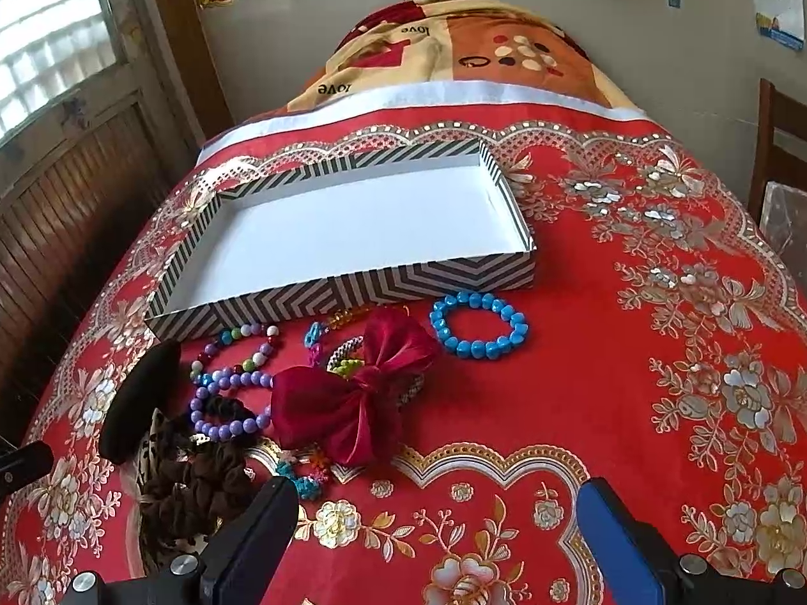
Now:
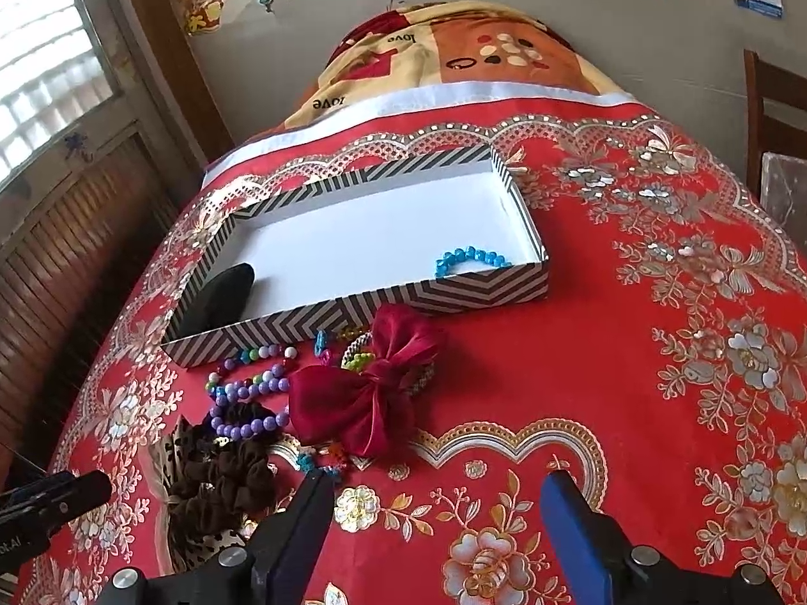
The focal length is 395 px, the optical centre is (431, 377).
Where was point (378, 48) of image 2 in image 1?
[391, 38]
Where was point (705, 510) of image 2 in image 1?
[689, 548]
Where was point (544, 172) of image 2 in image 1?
[549, 182]
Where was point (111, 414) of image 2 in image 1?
[86, 398]
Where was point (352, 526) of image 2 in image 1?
[331, 542]
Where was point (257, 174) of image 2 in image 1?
[254, 155]
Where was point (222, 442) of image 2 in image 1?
[199, 440]
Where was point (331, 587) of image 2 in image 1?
[307, 603]
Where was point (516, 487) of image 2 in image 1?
[502, 514]
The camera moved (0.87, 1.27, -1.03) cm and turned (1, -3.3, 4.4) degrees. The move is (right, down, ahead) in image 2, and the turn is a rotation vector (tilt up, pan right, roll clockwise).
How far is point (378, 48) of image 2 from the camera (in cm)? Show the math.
Match in image 1: (391, 38)
Lens distortion: too large to triangulate
Depth by eye ≈ 55.5 cm
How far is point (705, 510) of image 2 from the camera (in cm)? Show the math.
Match in image 1: (689, 548)
Lens distortion: too large to triangulate
Depth by eye ≈ 17.0 cm
